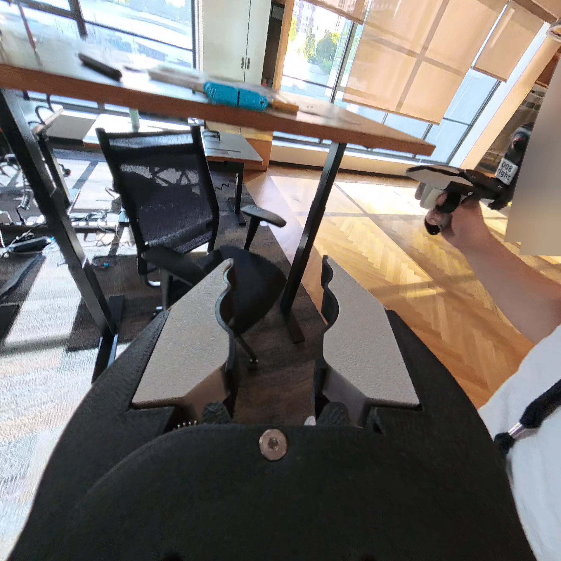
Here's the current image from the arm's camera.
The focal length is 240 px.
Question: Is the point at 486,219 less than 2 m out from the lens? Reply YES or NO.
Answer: NO

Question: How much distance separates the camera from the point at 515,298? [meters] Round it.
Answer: ~0.39 m

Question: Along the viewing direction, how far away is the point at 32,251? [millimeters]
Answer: ~1617 mm

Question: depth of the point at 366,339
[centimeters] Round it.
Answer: ~8 cm

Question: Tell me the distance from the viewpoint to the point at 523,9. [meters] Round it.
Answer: ~3.76 m

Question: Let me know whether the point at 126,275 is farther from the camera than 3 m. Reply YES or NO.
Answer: NO

